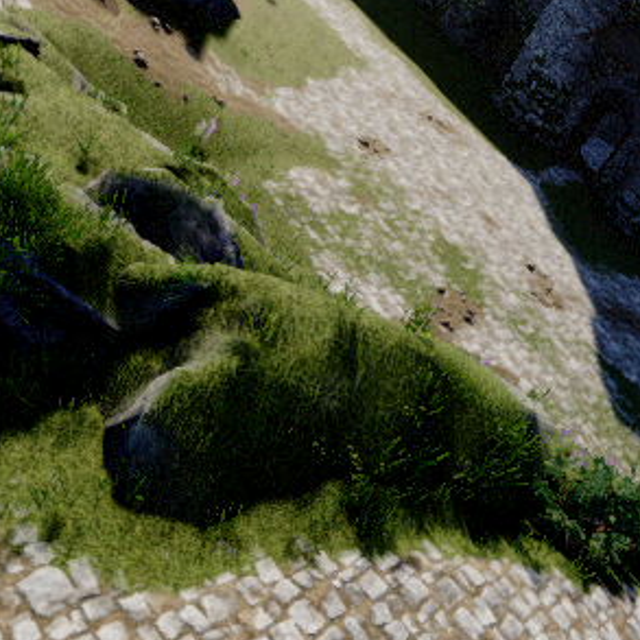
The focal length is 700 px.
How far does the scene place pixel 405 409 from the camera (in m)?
10.2

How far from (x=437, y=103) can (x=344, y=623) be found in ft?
85.7

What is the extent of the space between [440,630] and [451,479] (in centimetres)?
261

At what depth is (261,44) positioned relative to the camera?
26345 millimetres

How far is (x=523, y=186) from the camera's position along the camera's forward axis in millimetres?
28144

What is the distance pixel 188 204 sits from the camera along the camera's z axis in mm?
12407

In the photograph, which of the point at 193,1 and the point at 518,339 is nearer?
the point at 518,339

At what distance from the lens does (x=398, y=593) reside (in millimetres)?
8333

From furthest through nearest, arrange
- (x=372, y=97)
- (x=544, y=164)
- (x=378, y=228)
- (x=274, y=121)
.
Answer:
(x=544, y=164)
(x=372, y=97)
(x=274, y=121)
(x=378, y=228)

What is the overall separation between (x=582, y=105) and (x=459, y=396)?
25.9m

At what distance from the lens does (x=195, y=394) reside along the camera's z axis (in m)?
8.78

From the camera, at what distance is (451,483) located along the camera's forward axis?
10.3 metres

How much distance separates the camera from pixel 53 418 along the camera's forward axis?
8941 millimetres

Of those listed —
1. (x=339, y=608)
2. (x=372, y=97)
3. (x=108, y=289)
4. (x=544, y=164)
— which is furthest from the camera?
(x=544, y=164)

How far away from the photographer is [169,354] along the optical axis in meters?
9.51

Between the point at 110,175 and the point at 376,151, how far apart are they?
14034mm

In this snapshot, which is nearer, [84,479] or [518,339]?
[84,479]

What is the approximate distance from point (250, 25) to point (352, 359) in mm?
20074

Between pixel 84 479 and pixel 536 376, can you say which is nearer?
pixel 84 479

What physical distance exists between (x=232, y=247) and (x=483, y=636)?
7.87 meters

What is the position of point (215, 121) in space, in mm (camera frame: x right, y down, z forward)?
(-2562, -5210, 20434)

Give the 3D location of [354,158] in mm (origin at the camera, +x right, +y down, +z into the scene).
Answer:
(1343, -5043, 23243)

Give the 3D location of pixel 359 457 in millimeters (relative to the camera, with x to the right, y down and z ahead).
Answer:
(596, 1933, 9571)
